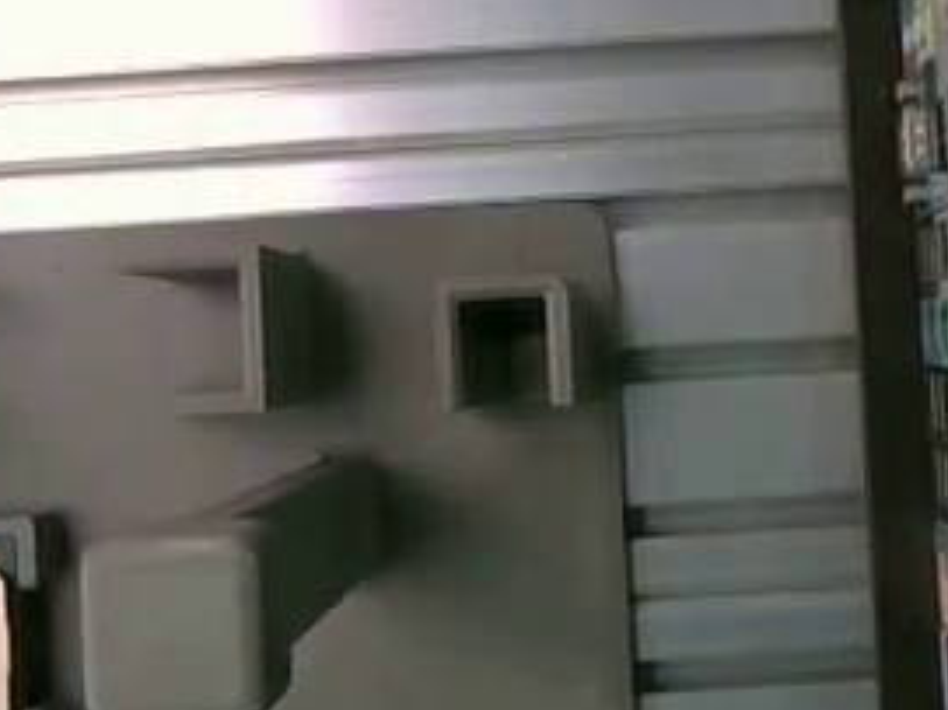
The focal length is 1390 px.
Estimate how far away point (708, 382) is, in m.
0.357
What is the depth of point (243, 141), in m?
0.360
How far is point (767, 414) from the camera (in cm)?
35.7
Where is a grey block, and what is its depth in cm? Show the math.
Pixel: (197, 613)
Edges: (203, 523), (271, 703)
Apparent span = sqrt((271 - 203)^2 + (703 - 523)^2) = 192 px
Actual span ≈ 2.9 cm
Distance from the camera = focal length * actual span / apparent span = 1390 * 2.9 / 192 = 21.0 cm
